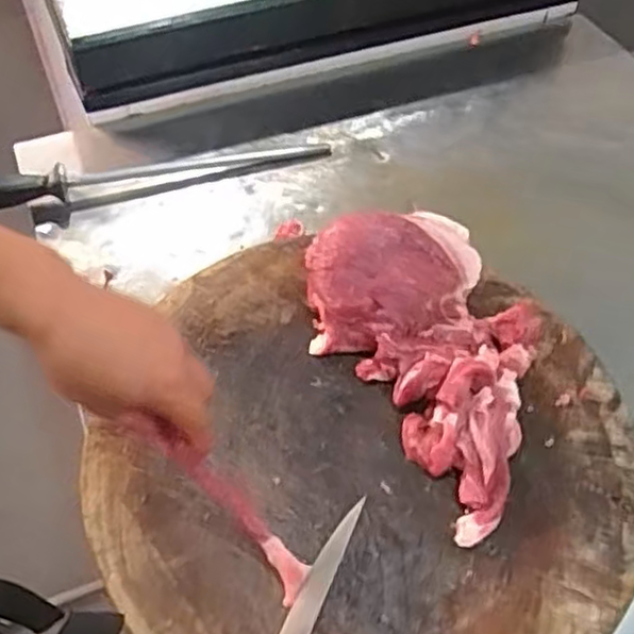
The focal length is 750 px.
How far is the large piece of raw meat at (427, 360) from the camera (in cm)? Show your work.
Opposite edges: (308, 245), (505, 503)
True span ≈ 23.3 cm
Span in the image = sqrt((505 - 308)^2 + (503 - 245)^2) = 325 px
Distance = focal length * true span / span in the image = 750 * 23.3 / 325 = 53.8 cm
